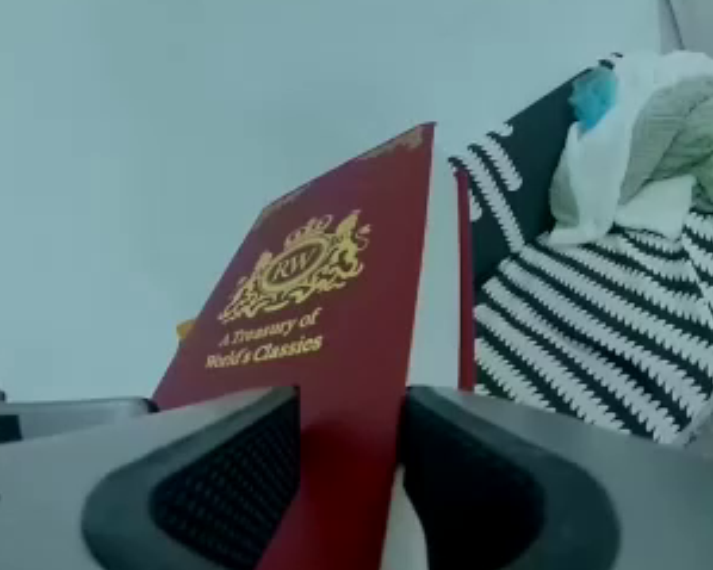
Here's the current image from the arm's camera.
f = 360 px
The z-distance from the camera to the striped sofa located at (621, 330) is 539 mm.
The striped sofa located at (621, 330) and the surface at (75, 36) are 1241 mm apart.
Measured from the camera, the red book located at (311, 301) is 149 mm away.
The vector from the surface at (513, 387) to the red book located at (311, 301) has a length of 549 mm.
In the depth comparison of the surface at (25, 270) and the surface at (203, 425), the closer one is the surface at (203, 425).
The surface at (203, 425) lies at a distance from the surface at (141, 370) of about 1014 mm.
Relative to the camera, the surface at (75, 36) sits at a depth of 556 mm.
